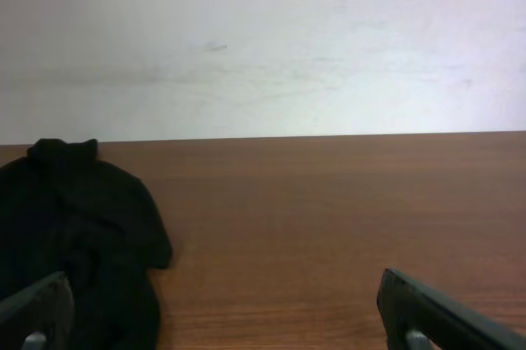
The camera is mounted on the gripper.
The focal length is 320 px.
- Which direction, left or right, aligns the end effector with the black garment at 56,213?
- left
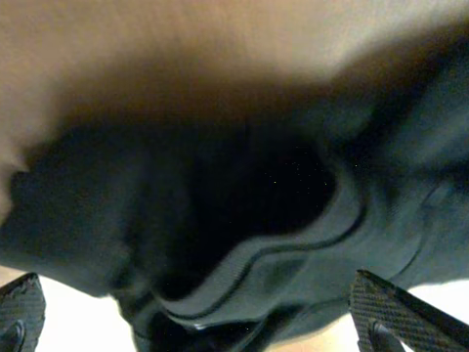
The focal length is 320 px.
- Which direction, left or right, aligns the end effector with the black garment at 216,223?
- right
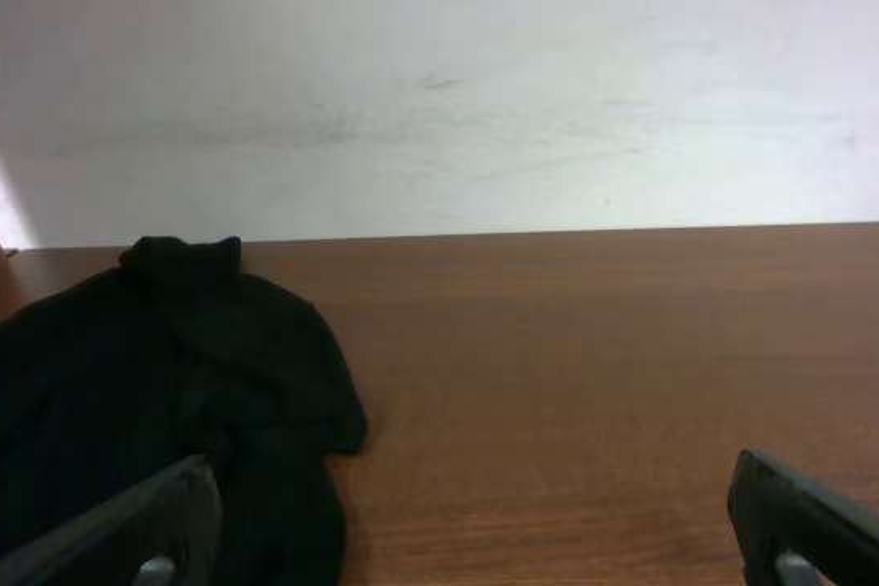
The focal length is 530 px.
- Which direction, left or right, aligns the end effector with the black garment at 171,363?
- left
